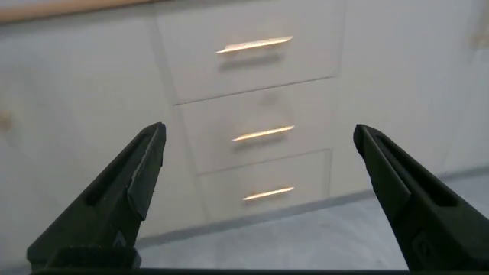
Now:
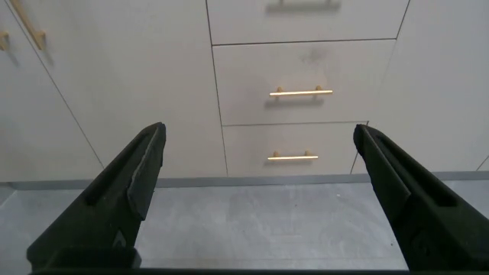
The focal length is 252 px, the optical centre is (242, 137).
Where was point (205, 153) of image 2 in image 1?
[183, 204]
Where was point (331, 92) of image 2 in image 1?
[291, 128]
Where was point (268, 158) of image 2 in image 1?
[245, 198]
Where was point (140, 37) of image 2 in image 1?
[105, 106]
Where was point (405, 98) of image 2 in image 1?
[355, 123]
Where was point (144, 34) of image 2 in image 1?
[110, 104]
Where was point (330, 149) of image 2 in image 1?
[302, 179]
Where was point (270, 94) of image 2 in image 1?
[234, 140]
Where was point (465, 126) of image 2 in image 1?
[412, 138]
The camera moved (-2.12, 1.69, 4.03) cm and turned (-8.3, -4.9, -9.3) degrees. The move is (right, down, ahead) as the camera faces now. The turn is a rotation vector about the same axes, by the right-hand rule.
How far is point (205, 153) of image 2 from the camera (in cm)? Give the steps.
Same point in image 1: (183, 204)
Lens distortion: small
With the camera's turn undone = (183, 204) rotated by (8.3, 4.9, 9.3) degrees = (200, 157)
Shift in x = 200 - 205 = -5 px, too small to triangulate
Depth by eye ≈ 76.8 cm
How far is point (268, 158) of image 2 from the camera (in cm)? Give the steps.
Same point in image 1: (245, 198)
Lens distortion: small
With the camera's turn undone = (245, 198) rotated by (8.3, 4.9, 9.3) degrees = (259, 162)
Shift in x = 259 - 268 = -9 px, too small to triangulate
Depth by eye ≈ 77.4 cm
